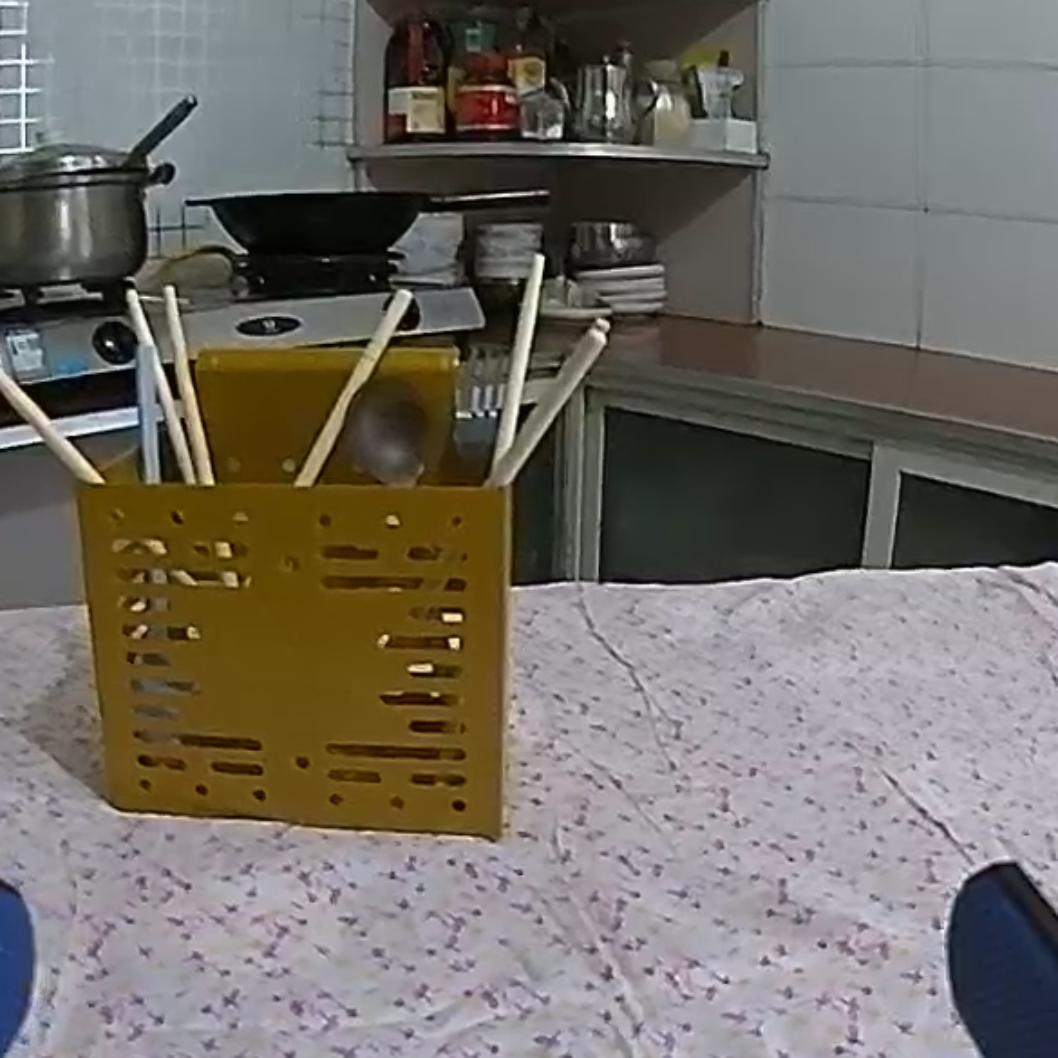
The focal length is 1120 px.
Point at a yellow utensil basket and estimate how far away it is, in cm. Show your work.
Position in the image: (304, 653)
Opposite edges: (93, 643), (505, 661)
Span in pixels = sqrt((505 - 93)^2 + (661 - 643)^2) = 412 px
Physical span: about 14.8 cm
Distance = focal length * physical span / span in pixels = 1120 * 14.8 / 412 = 40.2 cm
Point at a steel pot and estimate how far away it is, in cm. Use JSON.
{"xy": [53, 221], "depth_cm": 121.7}
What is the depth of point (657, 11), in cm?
186.0
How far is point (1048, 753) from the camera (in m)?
0.435
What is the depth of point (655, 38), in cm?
190.5
